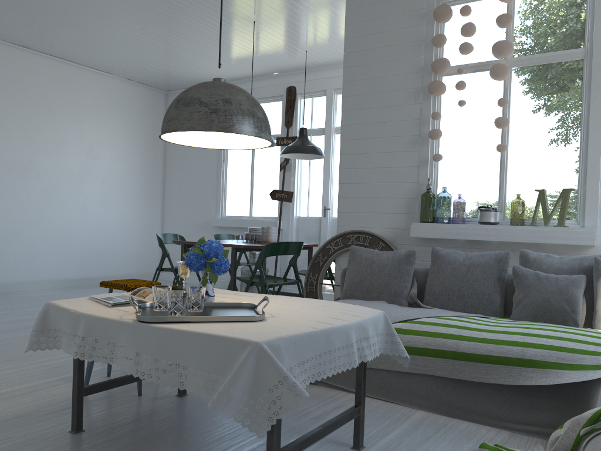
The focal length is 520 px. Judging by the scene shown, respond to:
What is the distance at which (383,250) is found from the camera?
498 centimetres

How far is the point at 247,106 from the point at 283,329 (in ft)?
3.67

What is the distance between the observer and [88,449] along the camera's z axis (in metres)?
2.60

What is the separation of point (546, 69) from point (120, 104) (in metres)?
7.28

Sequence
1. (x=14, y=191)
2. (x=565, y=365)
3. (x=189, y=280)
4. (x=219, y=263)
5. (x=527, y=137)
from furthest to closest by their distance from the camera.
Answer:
(x=189, y=280)
(x=14, y=191)
(x=527, y=137)
(x=565, y=365)
(x=219, y=263)

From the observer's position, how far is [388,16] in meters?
5.07

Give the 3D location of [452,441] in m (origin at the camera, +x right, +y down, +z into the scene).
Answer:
(0.84, 1.14, 2.86)

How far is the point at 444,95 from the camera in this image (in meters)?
4.83

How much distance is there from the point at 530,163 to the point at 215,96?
3.03 metres

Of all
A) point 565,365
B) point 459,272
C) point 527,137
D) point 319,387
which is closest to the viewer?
point 565,365

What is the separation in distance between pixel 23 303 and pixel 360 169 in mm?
4752

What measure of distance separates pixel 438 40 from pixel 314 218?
411 cm

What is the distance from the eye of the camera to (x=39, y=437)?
2.71 meters

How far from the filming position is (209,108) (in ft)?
8.20

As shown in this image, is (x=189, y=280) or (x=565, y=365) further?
(x=189, y=280)

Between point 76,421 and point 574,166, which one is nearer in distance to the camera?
point 76,421

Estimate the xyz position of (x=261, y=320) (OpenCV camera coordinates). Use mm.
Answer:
(-179, 394, 2389)

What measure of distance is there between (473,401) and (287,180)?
19.2 ft

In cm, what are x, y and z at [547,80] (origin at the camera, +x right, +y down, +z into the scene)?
(207, -129, 435)

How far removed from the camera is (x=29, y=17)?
662cm

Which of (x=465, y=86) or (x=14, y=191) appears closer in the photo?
(x=465, y=86)

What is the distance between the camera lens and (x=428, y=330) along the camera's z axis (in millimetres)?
3462

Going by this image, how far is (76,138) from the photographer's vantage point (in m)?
8.60
